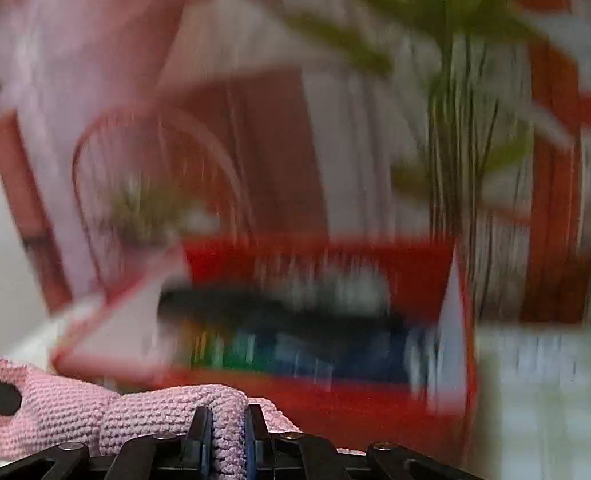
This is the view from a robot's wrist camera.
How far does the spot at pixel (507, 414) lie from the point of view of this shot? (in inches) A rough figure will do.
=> 13 in
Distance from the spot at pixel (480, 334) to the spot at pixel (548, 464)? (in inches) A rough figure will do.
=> 8 in
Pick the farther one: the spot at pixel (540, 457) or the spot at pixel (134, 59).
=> the spot at pixel (134, 59)
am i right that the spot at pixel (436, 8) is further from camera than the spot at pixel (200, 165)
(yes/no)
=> no
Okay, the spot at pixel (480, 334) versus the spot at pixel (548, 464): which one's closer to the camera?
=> the spot at pixel (548, 464)
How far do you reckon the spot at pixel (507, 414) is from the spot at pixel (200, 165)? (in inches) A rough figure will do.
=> 20 in
